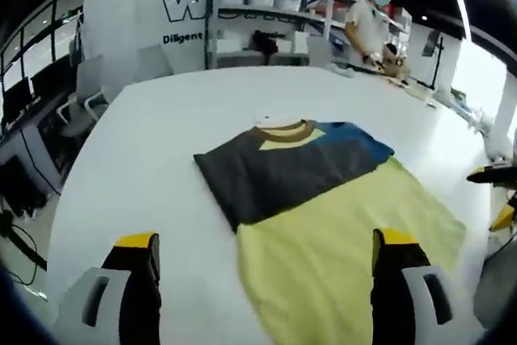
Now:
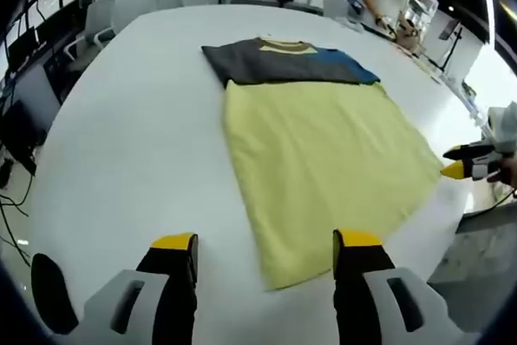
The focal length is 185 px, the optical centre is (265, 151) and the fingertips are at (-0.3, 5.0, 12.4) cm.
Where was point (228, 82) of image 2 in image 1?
[238, 227]
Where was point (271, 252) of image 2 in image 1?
out of view
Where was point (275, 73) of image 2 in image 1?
[288, 191]
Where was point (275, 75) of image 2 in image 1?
[288, 194]
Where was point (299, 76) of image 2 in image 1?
[315, 188]
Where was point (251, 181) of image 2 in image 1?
[284, 339]
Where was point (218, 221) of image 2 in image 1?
out of view
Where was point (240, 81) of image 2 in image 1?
[251, 219]
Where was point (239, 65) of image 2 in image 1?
[245, 188]
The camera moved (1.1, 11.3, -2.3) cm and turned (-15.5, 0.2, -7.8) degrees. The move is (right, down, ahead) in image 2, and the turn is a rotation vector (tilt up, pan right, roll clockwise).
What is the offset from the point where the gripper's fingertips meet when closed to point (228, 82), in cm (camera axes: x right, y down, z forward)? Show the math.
In image 1: (238, 227)
Lens distortion: small
With the camera's turn undone = (238, 227) rotated by (15.5, -0.2, 7.8) degrees = (233, 169)
Shift in y = 169 − 82 = 87 px
Pixels from centre = 169 − 151 = 18 px
Depth = (focal length × move down − pixels from centre × move ahead) ÷ shift = (185 × 11.3 − 18 × (-2.3)) ÷ 87 = (2090.5 − (-41.4)) ÷ 87 = 2131.9 ÷ 87 = 24.5 cm
Right of the camera ≈ -5.3 cm
Down from the camera ≈ -9.6 cm
From the fingertips = (right, down, depth) − fingertips = (-5.3, -9.6, 24.5) − (-0.3, 5.0, 12.4) = (-5.0, -14.6, 12.1) cm
Between the fingers? no
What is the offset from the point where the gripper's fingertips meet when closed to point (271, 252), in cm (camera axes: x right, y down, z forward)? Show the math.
In image 1: out of view, so can't triangulate
Depth ≈ 12.8 cm
Right of the camera ≈ 0.5 cm
Down from the camera ≈ 7.9 cm
From the fingertips = (right, down, depth) − fingertips = (0.5, 7.9, 12.8) − (-0.3, 5.0, 12.4) = (0.8, 2.9, 0.4) cm
Between the fingers? no
